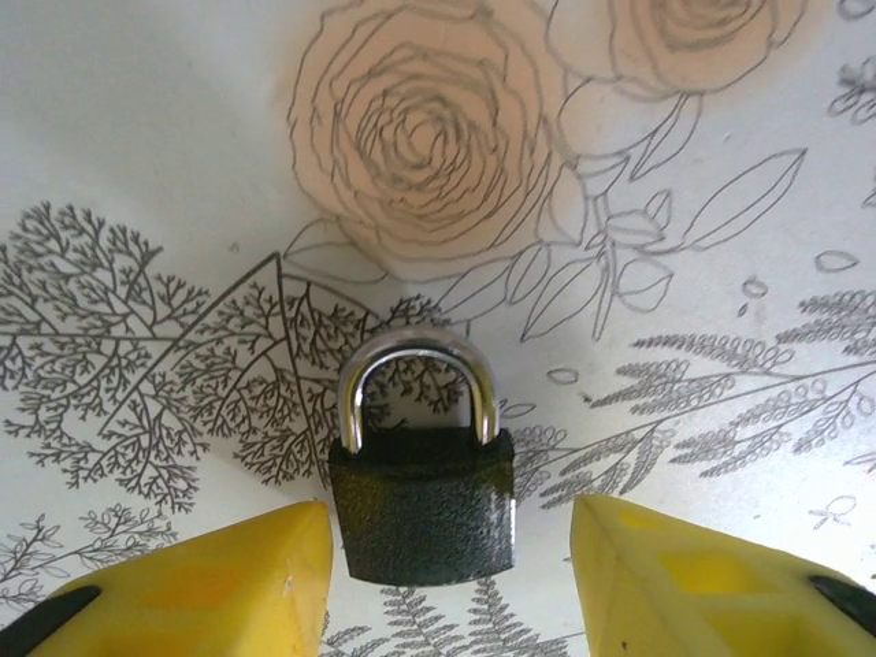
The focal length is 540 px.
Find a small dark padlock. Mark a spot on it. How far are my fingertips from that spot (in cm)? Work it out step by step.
Where the fingertips would meet: pixel (453, 524), depth: about 9.4 cm
Small dark padlock: pixel (424, 496), depth: about 8.8 cm
Forward = object depth - fingertip depth = 8.8 - 9.4 = -0.6 cm
Right of the fingertips: about -0.5 cm
Down from the fingertips: about -0.7 cm
Distance = sqrt(forward^2 + right^2 + down^2) = sqrt((-0.6)^2 + (-0.5)^2 + (-0.7)^2) = 1.0 cm
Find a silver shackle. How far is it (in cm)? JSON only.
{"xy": [435, 342], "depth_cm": 8.6}
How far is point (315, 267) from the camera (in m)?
0.084
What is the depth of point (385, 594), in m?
0.118
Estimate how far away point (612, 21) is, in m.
0.070
